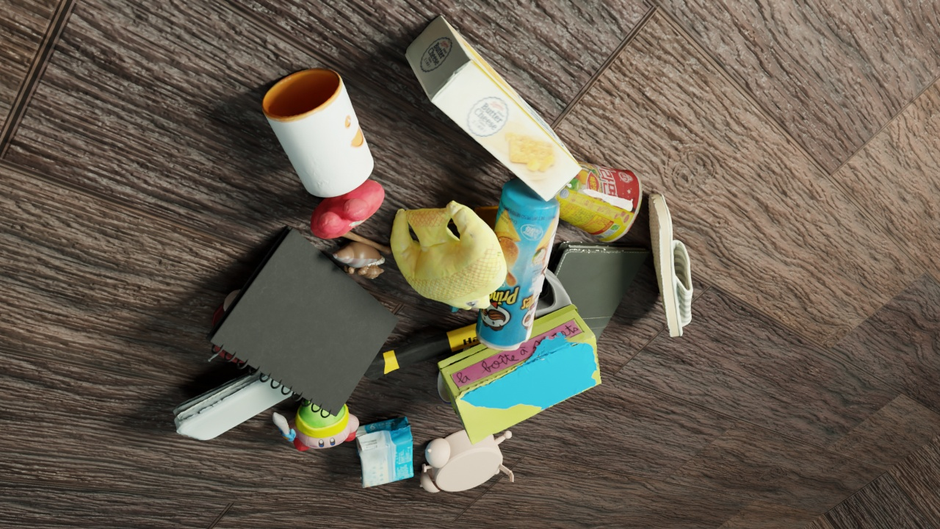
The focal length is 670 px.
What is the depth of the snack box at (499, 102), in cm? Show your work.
Endpoints: (416, 38), (563, 188)
Actual size ≈ 22.7 cm
Size in the image = √((563 - 416)² + (188 - 38)²) = 210 px
Depth = focal length · actual size / size in the image = 670 · 22.7 / 210 = 72.4 cm
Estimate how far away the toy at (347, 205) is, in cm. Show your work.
Endpoints: (312, 231), (381, 185)
Actual size ≈ 9.2 cm
Size in the image = √((381 - 312)² + (231 - 185)²) = 83 px
Depth = focal length · actual size / size in the image = 670 · 9.2 / 83 = 74.3 cm
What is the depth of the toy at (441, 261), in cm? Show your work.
Endpoints: (392, 255), (503, 255)
Actual size ≈ 13.6 cm
Size in the image = 503 - 392 = 111 px
Depth = focal length · actual size / size in the image = 670 · 13.6 / 111 = 82.1 cm
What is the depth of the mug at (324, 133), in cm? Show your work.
Endpoints: (291, 73), (350, 191)
Actual size ≈ 13.5 cm
Size in the image = √((350 - 291)² + (191 - 73)²) = 132 px
Depth = focal length · actual size / size in the image = 670 · 13.5 / 132 = 68.5 cm
